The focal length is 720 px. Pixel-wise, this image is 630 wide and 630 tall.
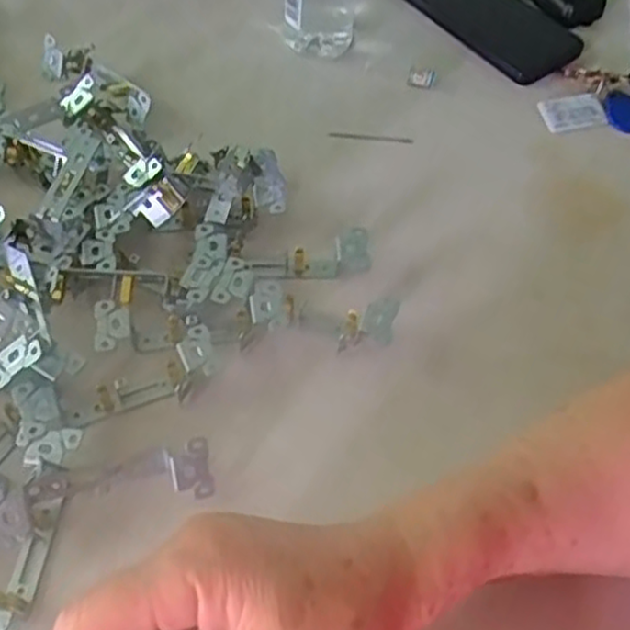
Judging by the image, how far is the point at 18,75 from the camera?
538 mm

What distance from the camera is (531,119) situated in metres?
0.544

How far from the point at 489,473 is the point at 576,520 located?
1.60 inches

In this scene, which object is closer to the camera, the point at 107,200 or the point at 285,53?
the point at 107,200

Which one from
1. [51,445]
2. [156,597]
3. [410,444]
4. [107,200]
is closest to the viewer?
[156,597]

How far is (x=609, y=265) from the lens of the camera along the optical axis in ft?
1.532

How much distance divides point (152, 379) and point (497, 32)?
0.396 meters

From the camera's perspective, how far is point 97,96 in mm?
501

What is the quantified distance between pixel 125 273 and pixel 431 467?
20.6 cm

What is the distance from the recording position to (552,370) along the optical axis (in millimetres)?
422

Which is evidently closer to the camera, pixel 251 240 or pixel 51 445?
pixel 51 445

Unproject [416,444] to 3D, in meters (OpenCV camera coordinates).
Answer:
(0.057, 0.073, 0.400)

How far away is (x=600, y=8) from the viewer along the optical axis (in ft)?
2.032

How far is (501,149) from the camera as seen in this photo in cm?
51.8

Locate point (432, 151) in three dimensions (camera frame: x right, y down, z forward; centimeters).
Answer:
(8.3, -11.5, 50.5)

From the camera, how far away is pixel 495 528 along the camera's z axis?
28.6cm

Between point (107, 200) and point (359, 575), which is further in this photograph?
point (107, 200)

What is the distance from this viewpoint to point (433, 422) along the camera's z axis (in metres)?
0.406

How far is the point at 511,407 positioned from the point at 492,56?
0.313 meters

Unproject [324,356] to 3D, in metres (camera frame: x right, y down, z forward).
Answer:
(0.006, 0.024, 0.418)

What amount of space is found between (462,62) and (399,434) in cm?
33.2

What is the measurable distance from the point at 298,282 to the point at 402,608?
0.233m

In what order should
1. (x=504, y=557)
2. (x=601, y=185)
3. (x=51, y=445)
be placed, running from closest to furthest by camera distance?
(x=504, y=557)
(x=51, y=445)
(x=601, y=185)
